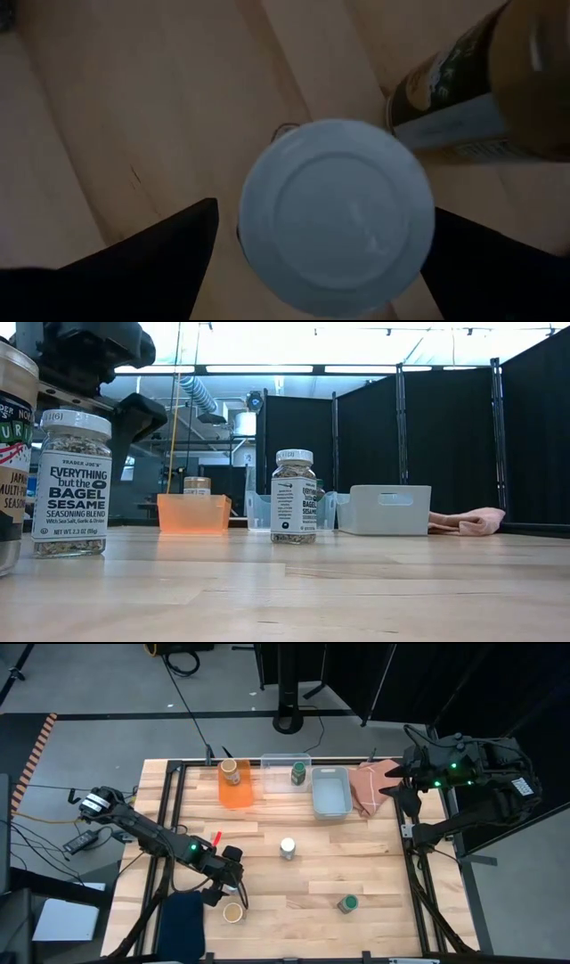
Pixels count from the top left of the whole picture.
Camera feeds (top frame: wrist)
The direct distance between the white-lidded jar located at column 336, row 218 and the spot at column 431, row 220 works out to 0.02 m.
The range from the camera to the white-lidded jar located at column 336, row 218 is 0.06 m.
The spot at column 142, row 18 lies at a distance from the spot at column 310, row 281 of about 0.18 m.
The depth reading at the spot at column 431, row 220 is 0.06 m.
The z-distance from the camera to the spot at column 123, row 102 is 0.17 m.
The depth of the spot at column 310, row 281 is 0.06 m.
